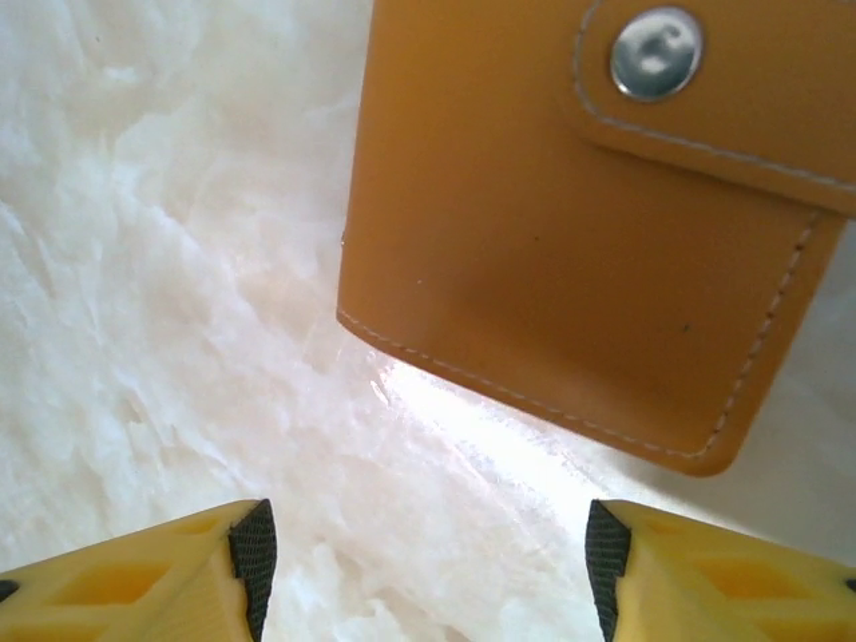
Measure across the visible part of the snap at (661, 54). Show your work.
Actual span ≈ 1.0 cm
Edges: (610, 54), (701, 54)
Span in the image = 701 − 610 = 91 px
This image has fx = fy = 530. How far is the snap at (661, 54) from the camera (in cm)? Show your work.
Depth = focal length × actual span ÷ span in the image = 530 × 1.0 ÷ 91 = 5.8 cm
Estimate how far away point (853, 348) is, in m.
0.08
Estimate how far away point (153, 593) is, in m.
0.06
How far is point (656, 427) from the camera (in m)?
0.08
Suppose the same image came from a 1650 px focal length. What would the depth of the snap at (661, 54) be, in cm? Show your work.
Depth = focal length × actual span ÷ span in the image = 1650 × 1.0 ÷ 91 = 18.1 cm
